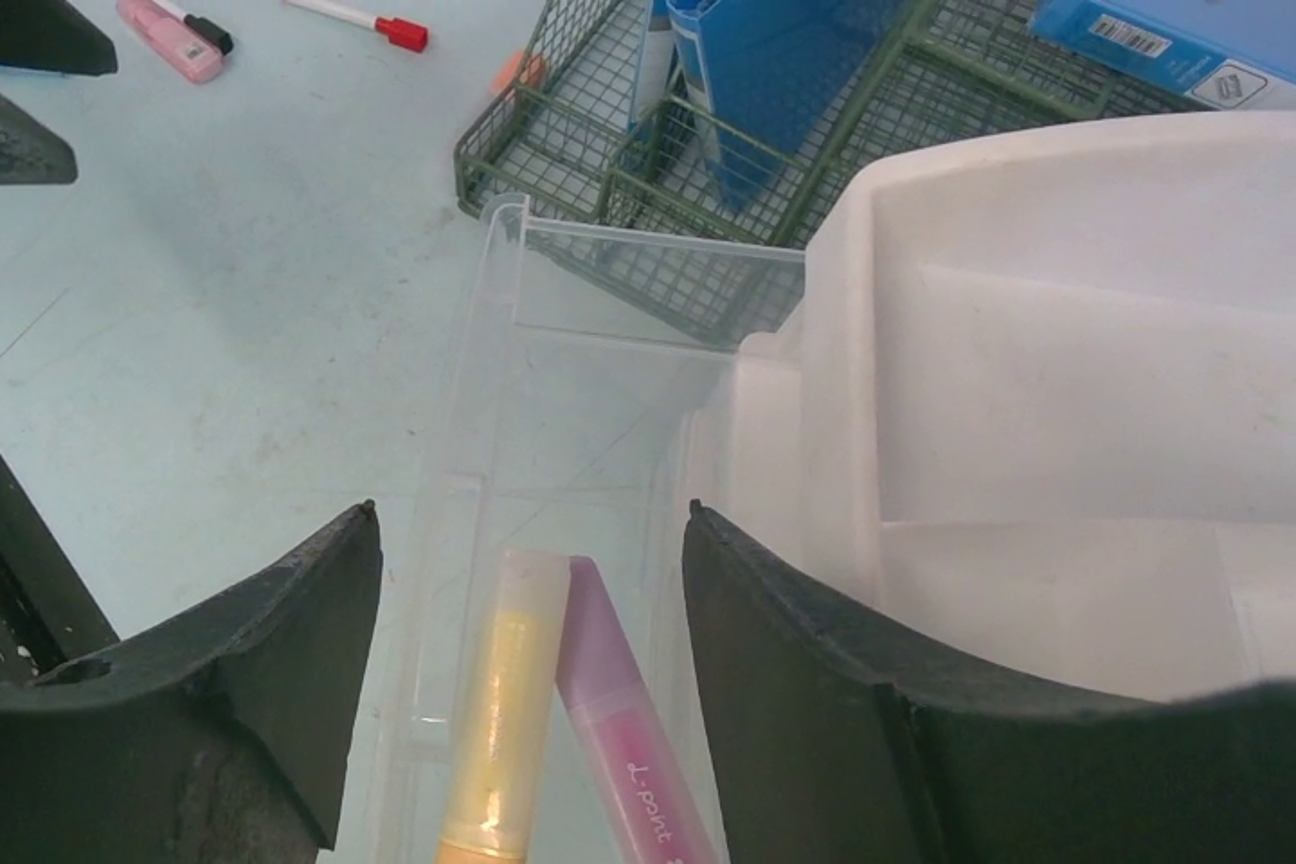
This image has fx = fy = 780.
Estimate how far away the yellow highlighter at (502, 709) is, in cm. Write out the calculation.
Real size ≈ 2.3 cm
Edges: (463, 703), (548, 717)
Apparent size = sqrt((548 - 463)^2 + (717 - 703)^2) = 86 px
Depth = focal length * real size / apparent size = 780 * 2.3 / 86 = 20.9 cm
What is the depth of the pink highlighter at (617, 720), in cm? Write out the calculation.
Real size ≈ 2.2 cm
Edges: (578, 735), (652, 707)
Apparent size = sqrt((652 - 578)^2 + (735 - 707)^2) = 79 px
Depth = focal length * real size / apparent size = 780 * 2.2 / 79 = 21.7 cm
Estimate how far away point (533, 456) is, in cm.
40.8
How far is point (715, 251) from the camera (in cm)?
46.0
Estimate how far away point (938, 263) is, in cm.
21.4
